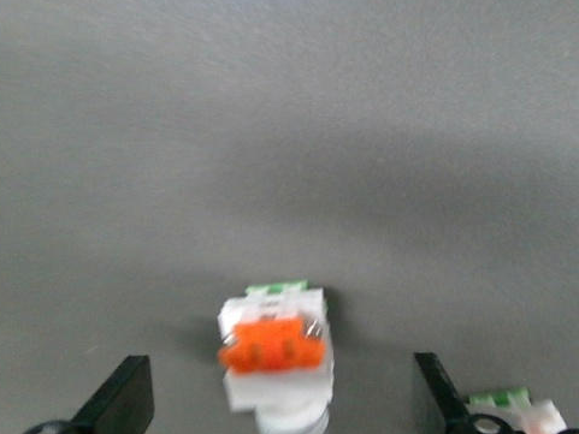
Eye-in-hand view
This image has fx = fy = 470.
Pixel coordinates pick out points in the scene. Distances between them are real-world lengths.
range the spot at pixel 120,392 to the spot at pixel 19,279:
9.3 cm
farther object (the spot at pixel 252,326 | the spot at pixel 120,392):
The spot at pixel 252,326
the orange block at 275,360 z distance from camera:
15.9 cm
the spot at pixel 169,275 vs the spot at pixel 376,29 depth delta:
3.6 cm
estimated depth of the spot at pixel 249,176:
17.2 cm
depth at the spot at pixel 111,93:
16.8 cm
